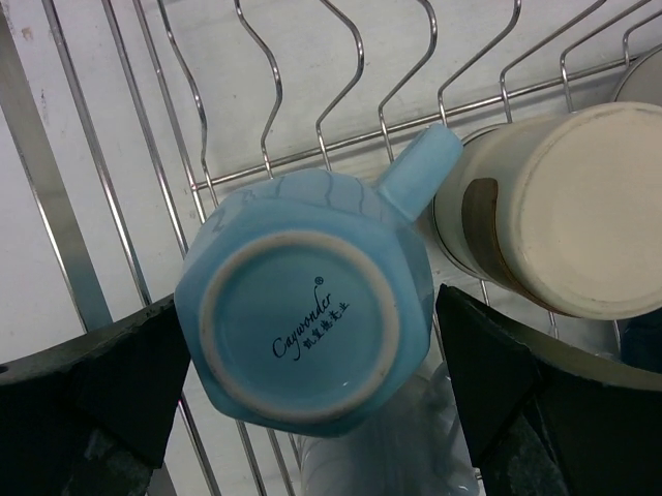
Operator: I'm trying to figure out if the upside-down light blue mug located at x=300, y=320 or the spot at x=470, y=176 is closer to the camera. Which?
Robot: upside-down light blue mug located at x=300, y=320
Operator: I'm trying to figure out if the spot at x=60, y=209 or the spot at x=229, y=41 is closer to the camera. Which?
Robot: spot at x=60, y=209
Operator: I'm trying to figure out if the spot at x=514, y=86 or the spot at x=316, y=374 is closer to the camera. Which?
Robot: spot at x=316, y=374
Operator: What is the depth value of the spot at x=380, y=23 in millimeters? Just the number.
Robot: 212
